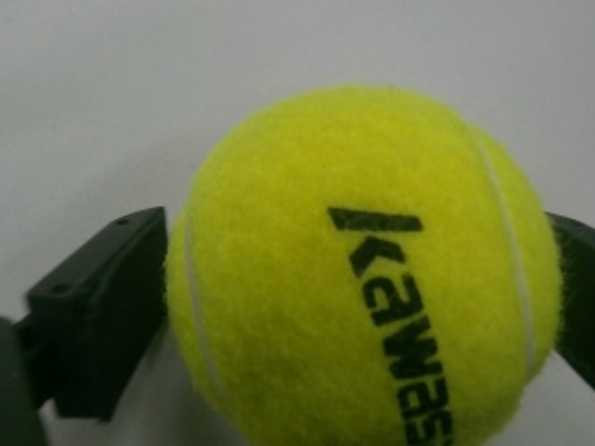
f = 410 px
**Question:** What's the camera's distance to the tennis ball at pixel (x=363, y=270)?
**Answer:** about 0.044 m

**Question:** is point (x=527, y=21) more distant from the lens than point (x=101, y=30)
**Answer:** yes

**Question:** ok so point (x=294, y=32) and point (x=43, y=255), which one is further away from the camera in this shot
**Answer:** point (x=294, y=32)

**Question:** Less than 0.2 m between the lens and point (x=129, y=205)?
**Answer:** yes

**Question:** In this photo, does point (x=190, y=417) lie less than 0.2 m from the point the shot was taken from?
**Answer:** yes

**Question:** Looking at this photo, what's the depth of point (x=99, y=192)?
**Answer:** about 0.106 m

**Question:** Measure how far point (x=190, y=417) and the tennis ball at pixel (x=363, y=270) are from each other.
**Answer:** about 0.070 m

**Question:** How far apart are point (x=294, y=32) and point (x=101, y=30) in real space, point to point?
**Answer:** about 0.061 m

